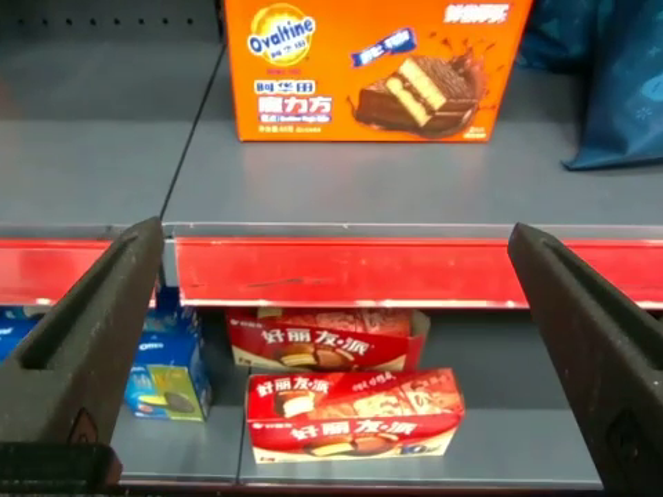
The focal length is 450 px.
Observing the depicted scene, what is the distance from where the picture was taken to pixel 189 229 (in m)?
0.249

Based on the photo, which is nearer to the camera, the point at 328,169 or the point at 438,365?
the point at 328,169

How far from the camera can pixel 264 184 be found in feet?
0.910

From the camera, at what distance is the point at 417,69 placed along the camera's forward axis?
0.282 meters

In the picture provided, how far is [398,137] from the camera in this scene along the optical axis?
0.314 metres

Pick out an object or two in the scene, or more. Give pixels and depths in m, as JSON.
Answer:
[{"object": "orange cake box", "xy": [372, 69], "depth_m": 0.282}]

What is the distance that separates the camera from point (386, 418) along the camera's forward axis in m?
0.501

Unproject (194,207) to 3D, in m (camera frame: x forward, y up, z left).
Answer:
(0.258, 0.024, 0.080)

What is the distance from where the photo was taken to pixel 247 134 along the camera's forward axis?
0.309 m

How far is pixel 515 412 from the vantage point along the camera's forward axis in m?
0.615

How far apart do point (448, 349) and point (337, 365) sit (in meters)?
0.173

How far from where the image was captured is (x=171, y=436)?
56.0cm

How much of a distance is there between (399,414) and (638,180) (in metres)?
0.332

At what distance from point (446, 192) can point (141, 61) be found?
12.63 inches

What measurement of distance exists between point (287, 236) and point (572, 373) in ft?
0.579

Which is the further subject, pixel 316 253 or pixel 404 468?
pixel 404 468

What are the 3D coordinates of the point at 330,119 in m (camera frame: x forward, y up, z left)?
(0.304, 0.087, 0.001)
